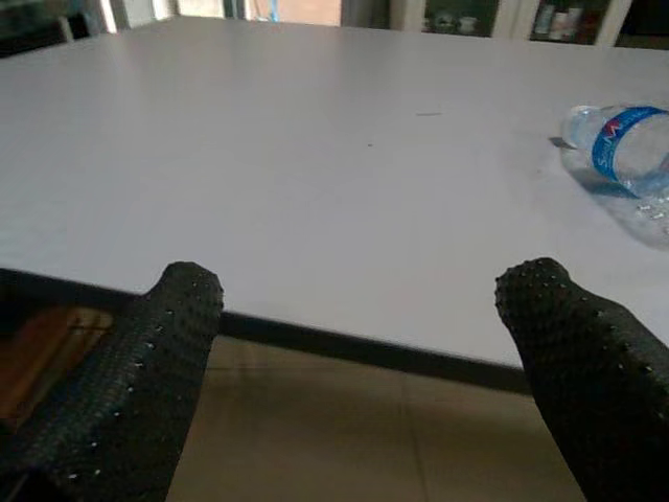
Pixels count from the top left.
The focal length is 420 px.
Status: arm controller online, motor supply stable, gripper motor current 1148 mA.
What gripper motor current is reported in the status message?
1148 mA.
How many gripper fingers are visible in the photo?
There are two gripper fingers visible.
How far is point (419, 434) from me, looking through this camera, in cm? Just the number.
85.2
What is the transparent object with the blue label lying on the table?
A plastic bottle.
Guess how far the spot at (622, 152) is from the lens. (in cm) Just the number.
29.9
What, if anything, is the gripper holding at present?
Nothing; it is empty.
